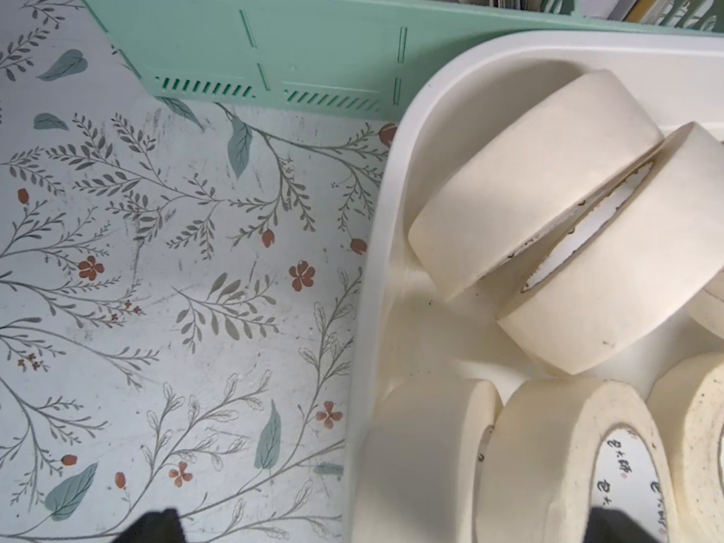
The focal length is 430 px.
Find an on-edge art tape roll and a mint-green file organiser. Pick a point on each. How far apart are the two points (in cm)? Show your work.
On-edge art tape roll: pixel (576, 141), depth ≈ 15.5 cm
Mint-green file organiser: pixel (239, 39), depth ≈ 22.8 cm
Offset in the image plane ≈ 16.2 cm
Depth offset = 22.8 − 15.5 = 7.3 cm
Straight-line distance = √(offset in the image plane² + depth offset²) = √(16.2² + 7.3²) = 17.8 cm
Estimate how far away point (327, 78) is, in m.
0.251
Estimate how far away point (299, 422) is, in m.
0.246
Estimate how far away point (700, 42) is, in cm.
19.4
